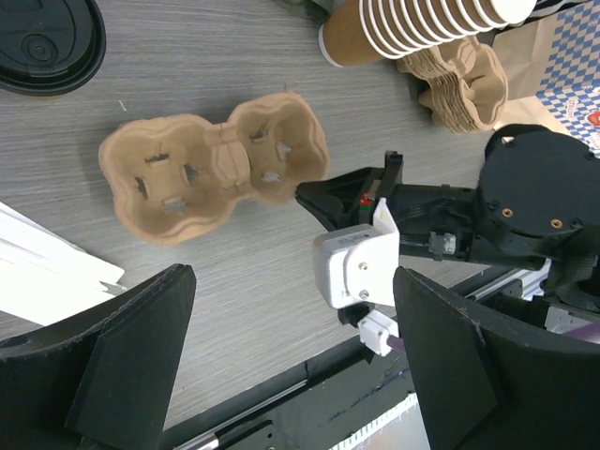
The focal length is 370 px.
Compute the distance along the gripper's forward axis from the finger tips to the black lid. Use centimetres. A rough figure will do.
15
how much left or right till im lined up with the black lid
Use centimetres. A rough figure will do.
15 left
